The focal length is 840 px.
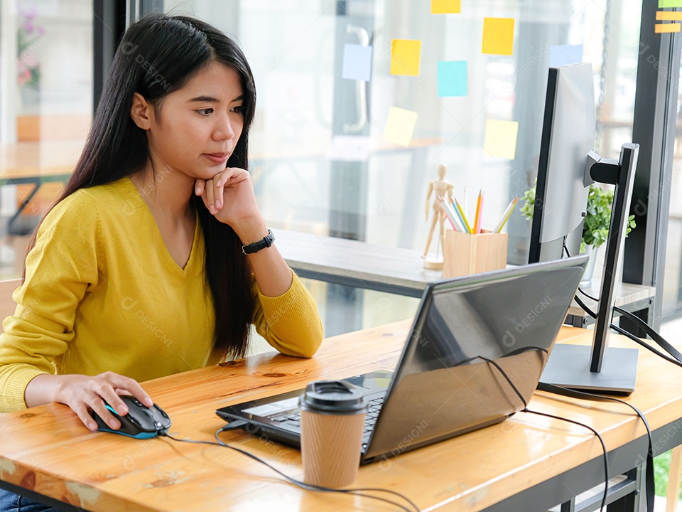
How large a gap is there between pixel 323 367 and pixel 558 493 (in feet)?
1.59

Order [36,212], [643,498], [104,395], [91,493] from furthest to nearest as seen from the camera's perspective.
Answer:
[36,212], [643,498], [104,395], [91,493]

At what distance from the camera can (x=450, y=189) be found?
2263 millimetres

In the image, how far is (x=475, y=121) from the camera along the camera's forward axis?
2506 mm

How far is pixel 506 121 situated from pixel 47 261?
4.99 ft

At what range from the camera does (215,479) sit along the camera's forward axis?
0.86 meters

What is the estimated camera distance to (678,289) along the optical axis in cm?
217

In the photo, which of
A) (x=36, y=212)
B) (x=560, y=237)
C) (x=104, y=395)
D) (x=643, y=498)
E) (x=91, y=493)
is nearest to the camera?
(x=91, y=493)

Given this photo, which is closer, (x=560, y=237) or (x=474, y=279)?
(x=474, y=279)

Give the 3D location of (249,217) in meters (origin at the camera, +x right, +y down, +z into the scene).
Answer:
(-0.16, -0.07, 1.43)

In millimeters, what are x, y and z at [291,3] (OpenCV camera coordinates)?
(-166, -846, 2837)

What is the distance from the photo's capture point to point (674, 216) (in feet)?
7.04

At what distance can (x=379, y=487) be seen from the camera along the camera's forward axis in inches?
33.4

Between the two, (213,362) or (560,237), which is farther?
(213,362)

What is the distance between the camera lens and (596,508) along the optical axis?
1.33m

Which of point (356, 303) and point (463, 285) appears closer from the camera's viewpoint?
point (463, 285)

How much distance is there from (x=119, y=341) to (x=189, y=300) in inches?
5.6

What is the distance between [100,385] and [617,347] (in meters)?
0.91

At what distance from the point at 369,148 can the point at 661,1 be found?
3.38 ft

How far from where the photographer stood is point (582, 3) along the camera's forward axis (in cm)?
223

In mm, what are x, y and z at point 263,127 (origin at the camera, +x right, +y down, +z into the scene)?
(-271, -447, 2942)

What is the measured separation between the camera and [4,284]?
5.12ft

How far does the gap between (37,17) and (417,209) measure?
1320 millimetres
